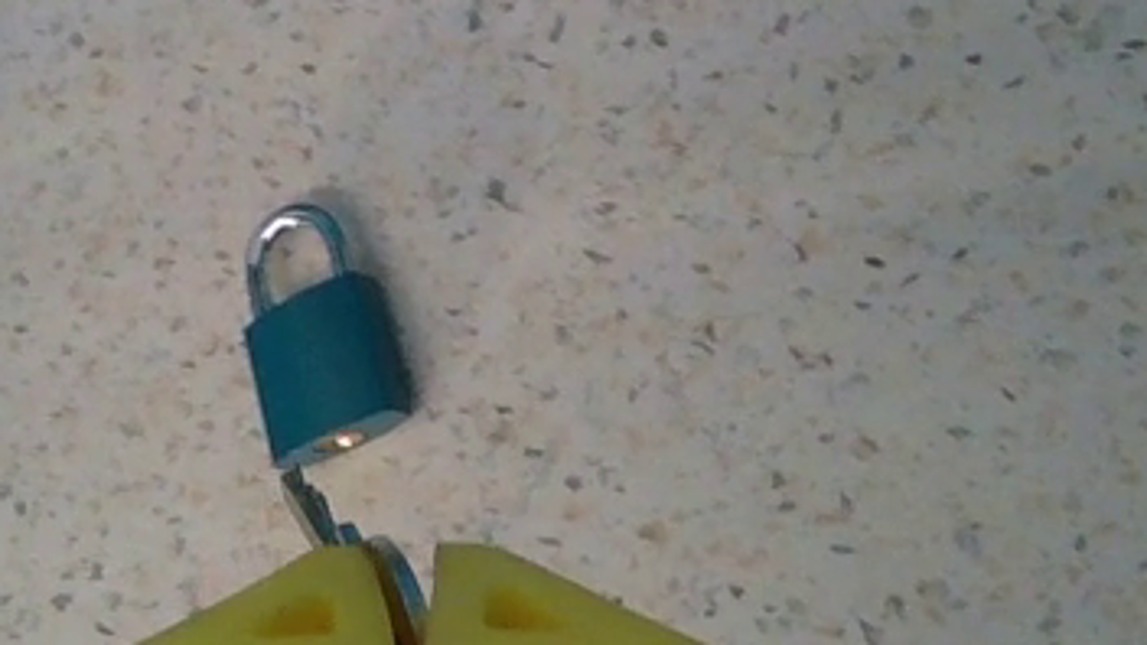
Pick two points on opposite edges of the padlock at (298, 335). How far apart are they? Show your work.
Actual span ≈ 2.5 cm
Opposite edges: (249, 347), (389, 314)
Apparent span = √((389 − 249)² + (347 − 314)²) = 144 px
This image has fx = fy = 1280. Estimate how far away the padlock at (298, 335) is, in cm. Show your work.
Distance from the camera = focal length × actual span / apparent span = 1280 × 2.5 / 144 = 22.2 cm
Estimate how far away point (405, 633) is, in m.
0.077
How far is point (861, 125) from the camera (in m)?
0.177
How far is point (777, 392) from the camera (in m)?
0.173
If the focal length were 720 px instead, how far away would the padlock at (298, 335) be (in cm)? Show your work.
Distance from the camera = focal length × actual span / apparent span = 720 × 2.5 / 144 = 12.5 cm
